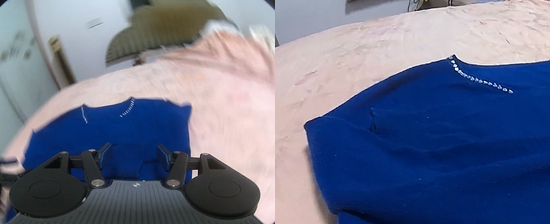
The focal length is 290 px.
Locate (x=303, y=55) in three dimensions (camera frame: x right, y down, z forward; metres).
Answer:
(-0.228, -0.126, 0.567)

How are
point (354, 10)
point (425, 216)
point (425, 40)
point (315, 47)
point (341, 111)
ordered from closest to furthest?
point (425, 216) < point (341, 111) < point (425, 40) < point (315, 47) < point (354, 10)

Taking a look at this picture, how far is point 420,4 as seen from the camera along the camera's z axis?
1330 mm

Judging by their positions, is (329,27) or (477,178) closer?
(477,178)

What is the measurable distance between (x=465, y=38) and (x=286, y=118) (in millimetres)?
316

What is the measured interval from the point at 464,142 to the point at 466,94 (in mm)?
96

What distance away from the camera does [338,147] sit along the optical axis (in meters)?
0.217

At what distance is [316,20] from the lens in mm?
1368

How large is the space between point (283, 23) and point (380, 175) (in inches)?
54.85

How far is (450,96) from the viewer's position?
12.30 inches

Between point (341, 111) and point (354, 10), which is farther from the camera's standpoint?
point (354, 10)

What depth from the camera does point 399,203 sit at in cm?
16.3

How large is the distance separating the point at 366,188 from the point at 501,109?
0.159m

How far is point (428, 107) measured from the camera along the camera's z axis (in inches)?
11.54

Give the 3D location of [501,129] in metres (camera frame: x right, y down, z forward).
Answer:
(0.078, 0.014, 0.244)

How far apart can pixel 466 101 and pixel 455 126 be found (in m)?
0.050

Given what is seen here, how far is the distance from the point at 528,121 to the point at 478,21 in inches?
14.46

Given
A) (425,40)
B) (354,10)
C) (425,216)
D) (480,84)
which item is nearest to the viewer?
(425,216)

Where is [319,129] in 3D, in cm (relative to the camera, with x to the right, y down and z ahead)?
(-7.7, 1.3, 22.8)

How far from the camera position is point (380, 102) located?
31.3 cm

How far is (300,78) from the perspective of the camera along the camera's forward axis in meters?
0.455

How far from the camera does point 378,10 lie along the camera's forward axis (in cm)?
143.1

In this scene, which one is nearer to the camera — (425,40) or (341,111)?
(341,111)
